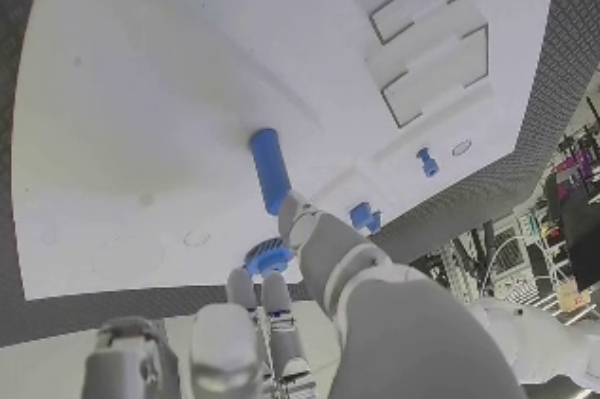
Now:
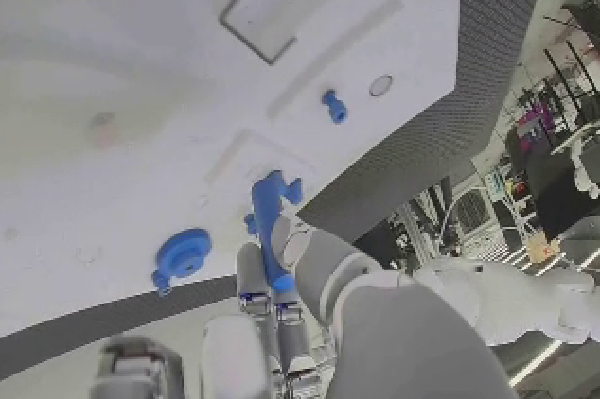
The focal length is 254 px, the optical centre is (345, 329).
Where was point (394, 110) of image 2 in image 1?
[464, 166]
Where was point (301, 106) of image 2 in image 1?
[400, 157]
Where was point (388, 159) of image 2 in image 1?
[448, 203]
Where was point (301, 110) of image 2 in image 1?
[399, 160]
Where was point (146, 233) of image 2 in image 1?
[246, 233]
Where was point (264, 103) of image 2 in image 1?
[375, 149]
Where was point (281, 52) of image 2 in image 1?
[409, 120]
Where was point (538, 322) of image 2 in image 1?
[567, 367]
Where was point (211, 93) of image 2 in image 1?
[342, 134]
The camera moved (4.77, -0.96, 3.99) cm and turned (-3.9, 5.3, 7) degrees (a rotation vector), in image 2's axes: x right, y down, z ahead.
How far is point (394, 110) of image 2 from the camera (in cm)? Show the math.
Match in image 1: (464, 166)
Lens distortion: too large to triangulate
Depth by eye ≈ 22.5 cm
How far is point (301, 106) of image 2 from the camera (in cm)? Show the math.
Match in image 1: (400, 157)
Lens distortion: too large to triangulate
Depth by eye ≈ 16.3 cm
